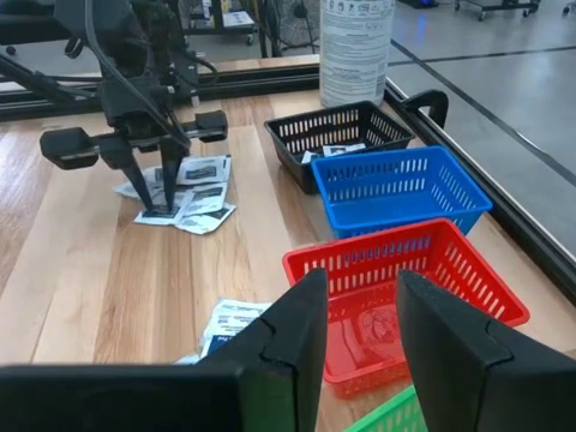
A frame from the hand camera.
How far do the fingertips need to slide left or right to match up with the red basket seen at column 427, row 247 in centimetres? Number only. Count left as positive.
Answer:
-8.1
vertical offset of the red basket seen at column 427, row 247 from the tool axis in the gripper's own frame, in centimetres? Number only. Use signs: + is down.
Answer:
9.4
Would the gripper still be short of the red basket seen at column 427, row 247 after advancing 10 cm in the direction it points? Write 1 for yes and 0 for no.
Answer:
1
